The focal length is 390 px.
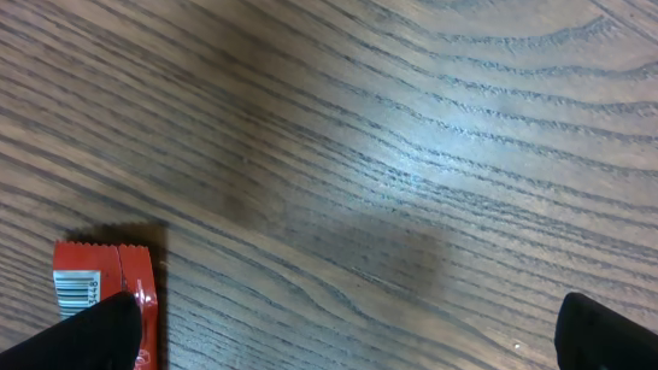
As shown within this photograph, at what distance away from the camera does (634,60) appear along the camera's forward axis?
13.6cm

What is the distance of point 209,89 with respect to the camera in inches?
5.27

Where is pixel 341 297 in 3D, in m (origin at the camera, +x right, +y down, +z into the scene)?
(0.005, 0.041, 0.145)

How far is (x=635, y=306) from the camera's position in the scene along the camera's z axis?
0.148 meters

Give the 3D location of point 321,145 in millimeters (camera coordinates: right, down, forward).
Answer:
(-3, -14, 137)

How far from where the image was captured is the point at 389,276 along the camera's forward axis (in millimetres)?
144

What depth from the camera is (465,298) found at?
146 millimetres

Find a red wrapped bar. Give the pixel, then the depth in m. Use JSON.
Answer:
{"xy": [98, 283], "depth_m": 0.133}

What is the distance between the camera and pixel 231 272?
0.468ft

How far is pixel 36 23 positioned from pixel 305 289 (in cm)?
12.7

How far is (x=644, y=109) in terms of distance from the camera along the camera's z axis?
13.8cm

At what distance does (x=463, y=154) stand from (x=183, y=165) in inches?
3.88

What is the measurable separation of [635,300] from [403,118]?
0.117 m

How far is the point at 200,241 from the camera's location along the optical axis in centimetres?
14.1

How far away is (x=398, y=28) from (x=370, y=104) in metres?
0.028
